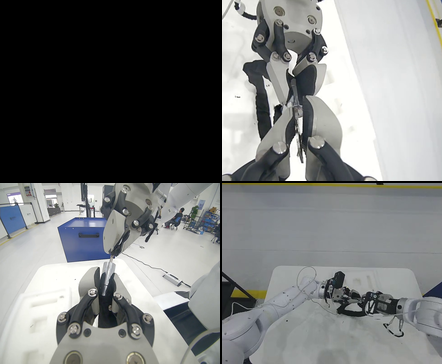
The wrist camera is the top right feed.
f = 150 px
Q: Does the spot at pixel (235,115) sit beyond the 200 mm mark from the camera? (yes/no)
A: Yes.
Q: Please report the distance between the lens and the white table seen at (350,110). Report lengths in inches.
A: Approximately 18.6 in.
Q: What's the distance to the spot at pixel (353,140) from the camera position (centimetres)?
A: Approximately 45.5 cm.
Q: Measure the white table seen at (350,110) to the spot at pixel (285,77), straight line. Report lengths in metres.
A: Approximately 0.346 m.
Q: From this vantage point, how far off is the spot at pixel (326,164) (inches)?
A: Approximately 2.8 in.
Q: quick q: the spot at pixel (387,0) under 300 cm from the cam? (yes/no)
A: Yes.
